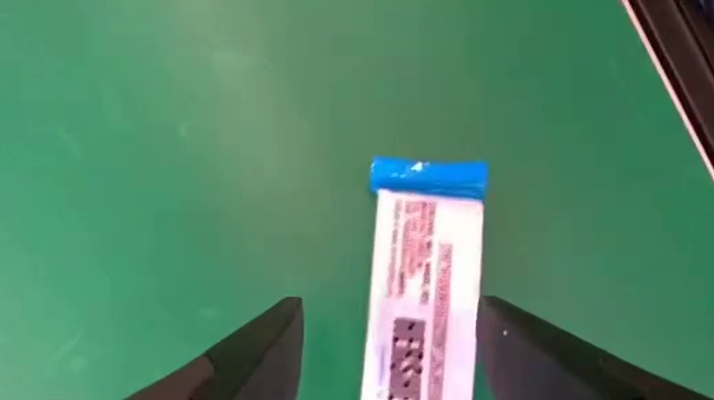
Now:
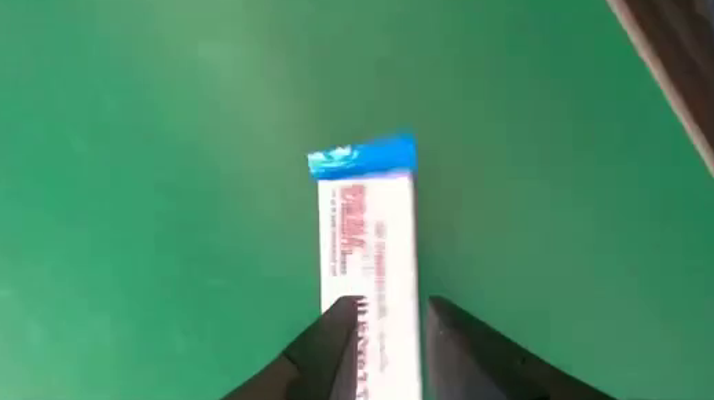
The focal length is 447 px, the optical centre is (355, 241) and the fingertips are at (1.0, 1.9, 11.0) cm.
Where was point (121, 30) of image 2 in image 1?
[132, 33]
